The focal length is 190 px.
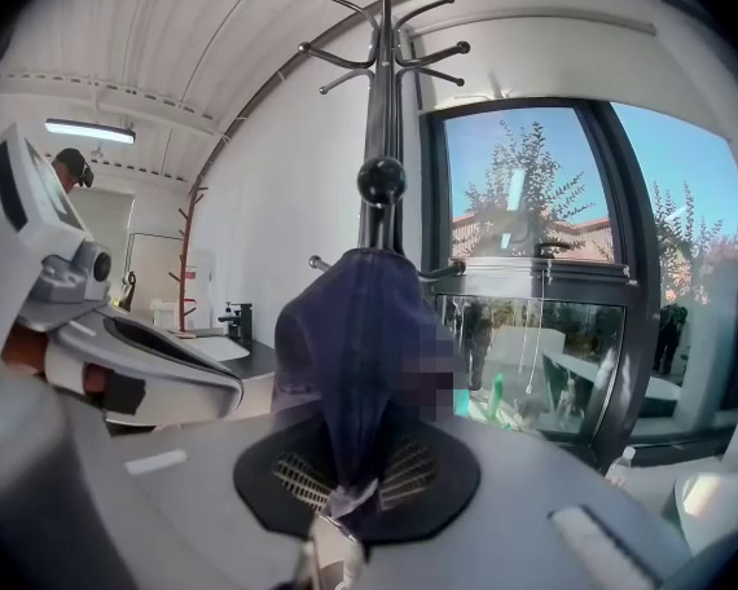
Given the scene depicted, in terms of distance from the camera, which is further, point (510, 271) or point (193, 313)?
point (193, 313)

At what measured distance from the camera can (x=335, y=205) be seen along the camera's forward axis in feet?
1.931

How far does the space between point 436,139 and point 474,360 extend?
0.884m

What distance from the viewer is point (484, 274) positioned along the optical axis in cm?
59.0

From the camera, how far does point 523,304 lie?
56.6cm

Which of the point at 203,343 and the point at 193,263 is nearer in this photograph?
the point at 203,343

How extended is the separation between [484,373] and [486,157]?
31.66 inches

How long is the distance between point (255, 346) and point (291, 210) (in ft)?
1.921

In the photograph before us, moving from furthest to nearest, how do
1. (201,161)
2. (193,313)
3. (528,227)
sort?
1. (201,161)
2. (193,313)
3. (528,227)

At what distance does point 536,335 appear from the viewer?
0.536 metres

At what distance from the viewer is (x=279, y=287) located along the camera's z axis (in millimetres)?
730

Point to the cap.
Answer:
(348, 351)

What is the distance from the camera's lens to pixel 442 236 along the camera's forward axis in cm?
65.1

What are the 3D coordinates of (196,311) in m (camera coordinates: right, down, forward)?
(-1.351, 0.115, 1.220)

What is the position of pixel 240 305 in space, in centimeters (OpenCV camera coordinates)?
(-59.9, 4.7, 80.7)

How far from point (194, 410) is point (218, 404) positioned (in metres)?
0.015

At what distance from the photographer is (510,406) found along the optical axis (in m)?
0.580

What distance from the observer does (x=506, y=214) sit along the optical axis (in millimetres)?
559
